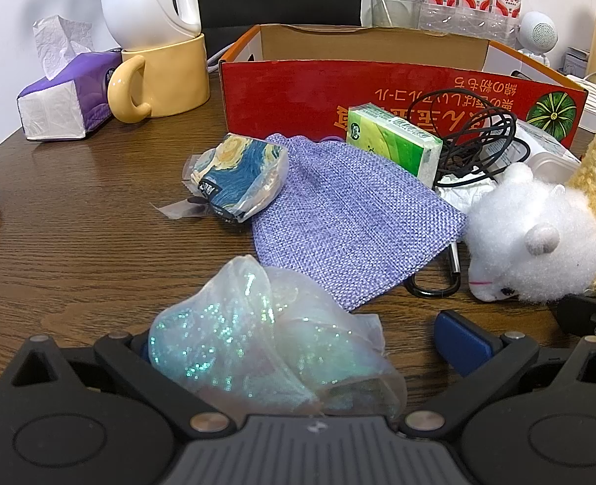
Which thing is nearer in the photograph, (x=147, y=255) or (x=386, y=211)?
(x=386, y=211)

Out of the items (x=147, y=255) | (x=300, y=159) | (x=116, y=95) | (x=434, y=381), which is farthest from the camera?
(x=116, y=95)

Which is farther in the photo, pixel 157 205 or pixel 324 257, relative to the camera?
pixel 157 205

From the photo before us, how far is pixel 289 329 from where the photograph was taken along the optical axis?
0.320 ft

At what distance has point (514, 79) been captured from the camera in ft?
0.790

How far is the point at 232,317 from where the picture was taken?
9.6cm

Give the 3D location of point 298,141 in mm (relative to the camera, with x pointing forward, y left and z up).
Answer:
(236, 0, 66)

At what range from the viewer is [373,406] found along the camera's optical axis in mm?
96

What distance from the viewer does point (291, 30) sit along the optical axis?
0.418m

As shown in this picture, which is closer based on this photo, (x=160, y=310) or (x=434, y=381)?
(x=434, y=381)

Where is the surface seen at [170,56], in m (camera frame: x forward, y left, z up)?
(0.320, 0.131, 0.183)

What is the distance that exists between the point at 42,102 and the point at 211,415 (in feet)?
1.284

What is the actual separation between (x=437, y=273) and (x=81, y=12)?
2.580 feet

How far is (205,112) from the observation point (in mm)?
358

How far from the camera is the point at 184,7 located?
1.138ft

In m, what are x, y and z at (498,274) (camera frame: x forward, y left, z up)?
(0.137, -0.083, -0.014)

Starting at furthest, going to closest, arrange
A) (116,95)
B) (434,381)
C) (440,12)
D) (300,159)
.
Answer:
(440,12)
(116,95)
(300,159)
(434,381)

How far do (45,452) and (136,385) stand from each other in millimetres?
29

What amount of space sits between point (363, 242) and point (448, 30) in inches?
21.10

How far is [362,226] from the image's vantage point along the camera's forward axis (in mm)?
175

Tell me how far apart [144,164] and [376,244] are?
0.682ft

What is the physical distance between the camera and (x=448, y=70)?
0.242m

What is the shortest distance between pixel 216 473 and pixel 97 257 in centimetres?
18.5
